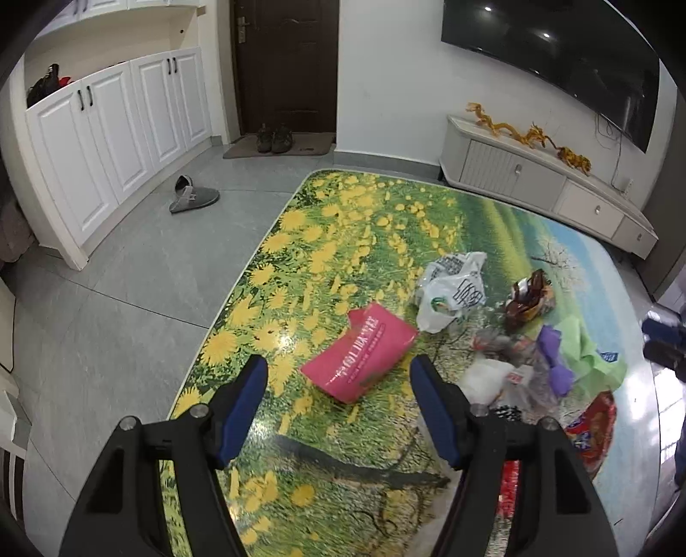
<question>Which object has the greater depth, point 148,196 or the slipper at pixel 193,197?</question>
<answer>point 148,196</answer>
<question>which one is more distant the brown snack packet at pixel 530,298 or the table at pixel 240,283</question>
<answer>the table</answer>
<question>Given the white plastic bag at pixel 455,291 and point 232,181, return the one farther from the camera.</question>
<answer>point 232,181</answer>
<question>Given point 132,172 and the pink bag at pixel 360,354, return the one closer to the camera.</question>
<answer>the pink bag at pixel 360,354</answer>
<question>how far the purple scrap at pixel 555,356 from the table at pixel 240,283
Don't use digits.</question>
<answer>twenty-nine centimetres</answer>
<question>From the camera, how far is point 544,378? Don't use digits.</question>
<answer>fifteen centimetres</answer>
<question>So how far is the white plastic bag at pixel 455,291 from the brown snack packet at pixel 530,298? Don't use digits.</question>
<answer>nine centimetres</answer>
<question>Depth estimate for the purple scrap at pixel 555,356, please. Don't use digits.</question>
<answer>sixteen centimetres</answer>
